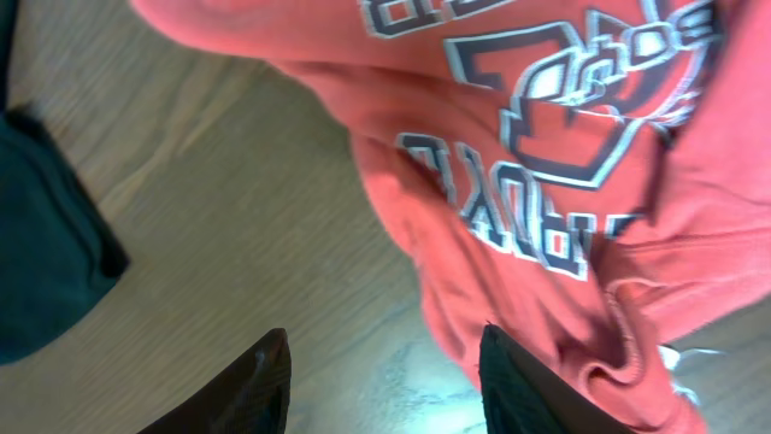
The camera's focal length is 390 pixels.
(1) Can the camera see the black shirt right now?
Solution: Yes
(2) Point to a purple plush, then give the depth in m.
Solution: I don't see the purple plush anywhere in the frame.
